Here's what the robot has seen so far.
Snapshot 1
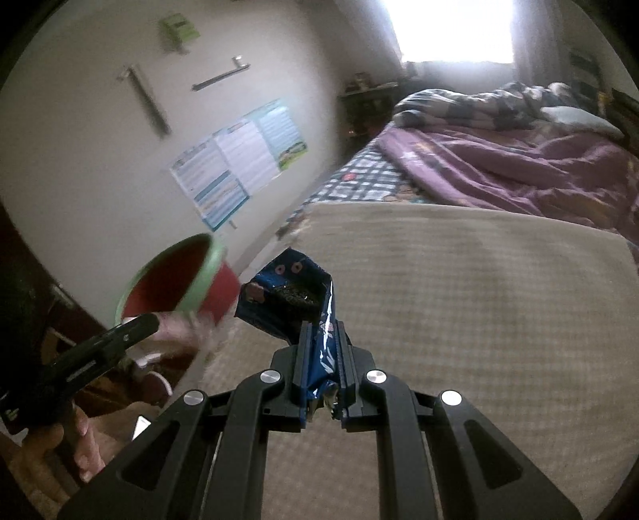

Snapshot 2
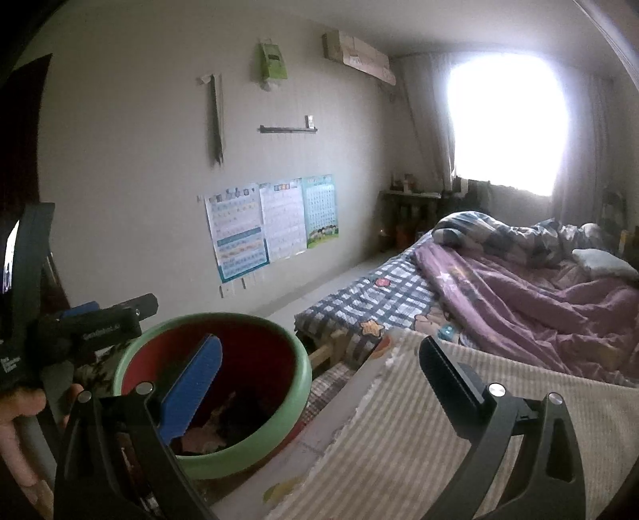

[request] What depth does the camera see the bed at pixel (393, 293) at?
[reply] 109.8 centimeters
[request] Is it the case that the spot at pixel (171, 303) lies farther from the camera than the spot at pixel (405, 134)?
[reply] No
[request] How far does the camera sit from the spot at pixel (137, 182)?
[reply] 97.1 centimeters
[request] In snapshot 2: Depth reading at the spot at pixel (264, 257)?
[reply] 173.5 centimeters
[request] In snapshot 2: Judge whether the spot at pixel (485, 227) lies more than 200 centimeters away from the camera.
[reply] No
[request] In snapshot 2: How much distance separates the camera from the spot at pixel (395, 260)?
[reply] 144.0 centimeters
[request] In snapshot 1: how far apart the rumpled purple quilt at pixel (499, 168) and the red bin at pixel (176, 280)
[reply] 116.0 centimeters
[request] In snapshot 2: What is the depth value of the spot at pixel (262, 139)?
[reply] 146.7 centimeters
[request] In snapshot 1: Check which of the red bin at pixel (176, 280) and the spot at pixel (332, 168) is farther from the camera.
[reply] The spot at pixel (332, 168)
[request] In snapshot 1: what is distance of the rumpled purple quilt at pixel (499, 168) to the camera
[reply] 74.5 centimeters
